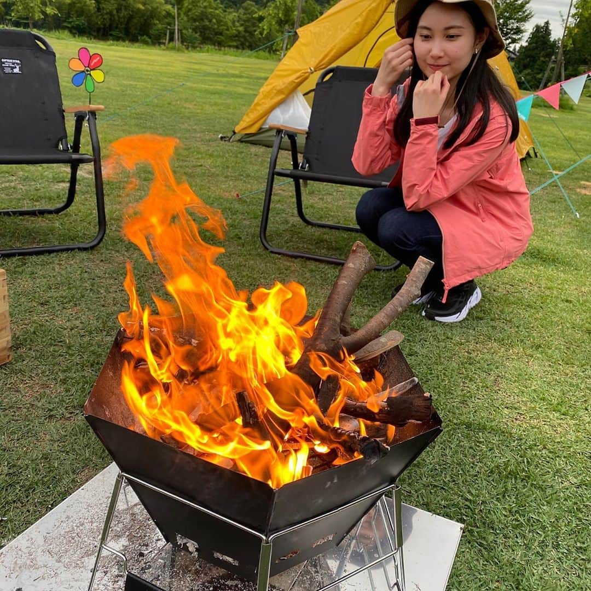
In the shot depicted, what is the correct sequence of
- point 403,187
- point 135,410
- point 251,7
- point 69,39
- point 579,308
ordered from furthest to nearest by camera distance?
1. point 251,7
2. point 69,39
3. point 579,308
4. point 403,187
5. point 135,410

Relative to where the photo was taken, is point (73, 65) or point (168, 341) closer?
point (168, 341)

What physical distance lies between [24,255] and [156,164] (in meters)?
1.33

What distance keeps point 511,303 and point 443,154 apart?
3.91ft

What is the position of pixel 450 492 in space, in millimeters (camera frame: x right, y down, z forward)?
(514, 652, 1765)

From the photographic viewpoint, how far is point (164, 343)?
1.57 meters

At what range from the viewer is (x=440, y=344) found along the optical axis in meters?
2.66

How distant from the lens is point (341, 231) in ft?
13.6

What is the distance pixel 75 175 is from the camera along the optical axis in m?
3.50

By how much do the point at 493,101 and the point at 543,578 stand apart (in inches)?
74.2

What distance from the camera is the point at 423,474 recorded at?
5.99 ft

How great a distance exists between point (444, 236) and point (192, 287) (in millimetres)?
1437

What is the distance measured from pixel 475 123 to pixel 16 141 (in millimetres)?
2729

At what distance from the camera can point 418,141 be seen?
7.42 feet

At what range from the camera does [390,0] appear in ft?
16.5

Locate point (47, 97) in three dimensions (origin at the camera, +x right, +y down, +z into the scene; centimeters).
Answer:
(-158, -126, 339)

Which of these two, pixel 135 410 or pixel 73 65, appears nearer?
pixel 135 410

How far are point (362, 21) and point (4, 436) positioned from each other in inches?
195

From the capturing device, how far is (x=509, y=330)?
2.88 m

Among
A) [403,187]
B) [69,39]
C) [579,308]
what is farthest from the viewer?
[69,39]

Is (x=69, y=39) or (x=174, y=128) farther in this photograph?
(x=69, y=39)

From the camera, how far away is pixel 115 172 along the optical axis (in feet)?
16.2

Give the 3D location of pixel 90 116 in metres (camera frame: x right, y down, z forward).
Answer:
(-1.25, -1.09, 3.25)
